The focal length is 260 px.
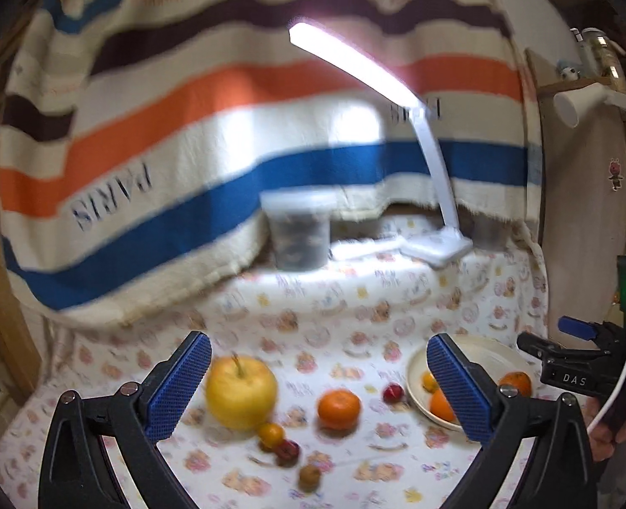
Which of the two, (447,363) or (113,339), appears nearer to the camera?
(447,363)

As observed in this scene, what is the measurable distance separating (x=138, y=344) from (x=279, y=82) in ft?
1.493

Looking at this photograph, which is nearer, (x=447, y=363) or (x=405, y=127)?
(x=447, y=363)

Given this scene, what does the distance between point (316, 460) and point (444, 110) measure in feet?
1.580

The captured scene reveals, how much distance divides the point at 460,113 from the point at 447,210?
16.4cm

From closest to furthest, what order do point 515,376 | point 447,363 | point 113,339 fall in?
point 447,363, point 515,376, point 113,339

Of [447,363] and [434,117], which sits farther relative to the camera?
[434,117]

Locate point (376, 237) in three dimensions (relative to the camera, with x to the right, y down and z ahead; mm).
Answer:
(105, -28, 417)

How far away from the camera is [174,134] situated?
0.246 m

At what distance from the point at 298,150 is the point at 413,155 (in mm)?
200

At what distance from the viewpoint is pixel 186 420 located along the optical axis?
24.7cm

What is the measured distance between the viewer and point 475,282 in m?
0.369

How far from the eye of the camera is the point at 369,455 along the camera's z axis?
8.02 inches

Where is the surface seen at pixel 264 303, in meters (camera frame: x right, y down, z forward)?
(-0.064, 0.064, 0.332)

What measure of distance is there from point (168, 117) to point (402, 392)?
1.448 ft

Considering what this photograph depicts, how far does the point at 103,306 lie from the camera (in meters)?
0.253

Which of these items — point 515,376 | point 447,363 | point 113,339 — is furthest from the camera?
point 113,339

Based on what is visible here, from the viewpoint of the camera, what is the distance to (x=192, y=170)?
0.860 feet

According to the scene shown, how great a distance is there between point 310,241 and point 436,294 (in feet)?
0.687

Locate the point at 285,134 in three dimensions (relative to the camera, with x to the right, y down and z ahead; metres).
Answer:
(-0.042, -0.179, 0.356)

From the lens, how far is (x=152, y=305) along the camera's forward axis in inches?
10.77

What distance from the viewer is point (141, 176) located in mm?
250

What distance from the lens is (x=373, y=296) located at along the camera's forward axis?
0.347 m
